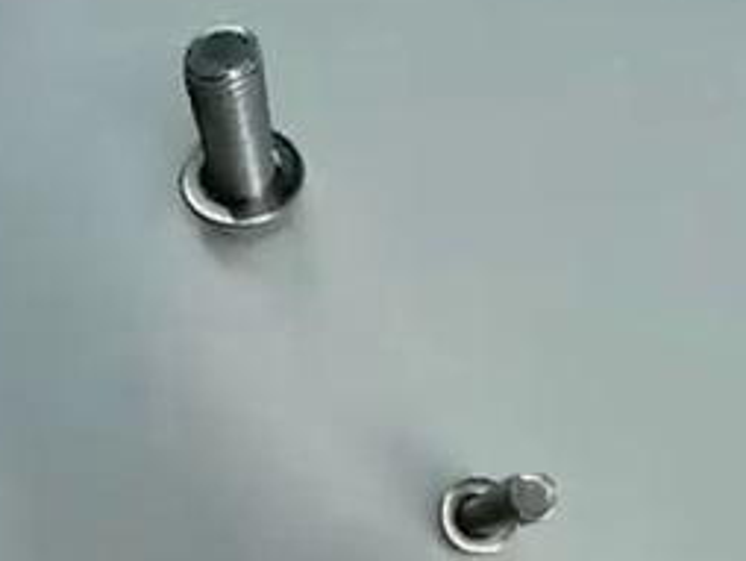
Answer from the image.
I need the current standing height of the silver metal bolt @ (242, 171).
6.7 centimeters

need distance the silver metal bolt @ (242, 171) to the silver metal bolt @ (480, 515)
11.1 centimeters

